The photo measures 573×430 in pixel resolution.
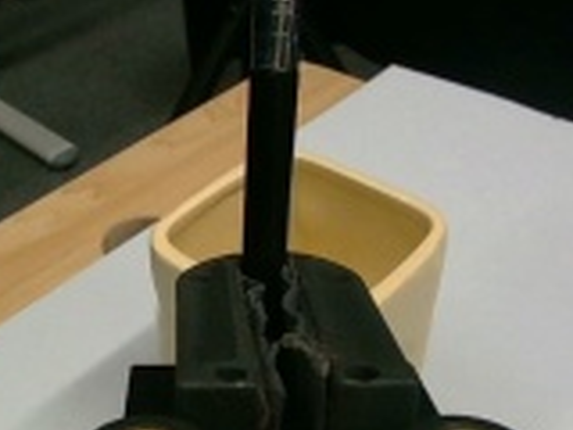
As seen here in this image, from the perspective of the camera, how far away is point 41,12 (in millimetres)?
2243

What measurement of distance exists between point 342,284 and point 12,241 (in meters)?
0.404

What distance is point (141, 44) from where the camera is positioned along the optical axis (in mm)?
2076

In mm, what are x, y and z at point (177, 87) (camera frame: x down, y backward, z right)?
(-305, -1900, -269)

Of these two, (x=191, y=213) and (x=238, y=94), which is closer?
(x=191, y=213)

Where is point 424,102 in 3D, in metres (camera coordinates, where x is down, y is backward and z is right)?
(-0.077, -0.566, 0.093)

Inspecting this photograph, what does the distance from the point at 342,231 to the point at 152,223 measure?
202 mm

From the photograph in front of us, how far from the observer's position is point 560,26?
1.016m

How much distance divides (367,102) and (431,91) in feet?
0.158

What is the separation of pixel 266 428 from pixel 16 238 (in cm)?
42.7

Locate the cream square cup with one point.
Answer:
(363, 252)

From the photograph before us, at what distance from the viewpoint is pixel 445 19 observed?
1.164 m

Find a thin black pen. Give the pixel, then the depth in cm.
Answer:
[266,137], 10.6 cm

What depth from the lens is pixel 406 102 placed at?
1.856 ft

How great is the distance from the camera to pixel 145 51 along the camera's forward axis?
6.725ft

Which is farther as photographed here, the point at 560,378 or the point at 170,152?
the point at 170,152

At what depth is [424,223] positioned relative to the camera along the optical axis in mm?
280

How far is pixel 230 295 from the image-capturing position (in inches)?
3.96

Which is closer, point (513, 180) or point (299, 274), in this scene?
point (299, 274)
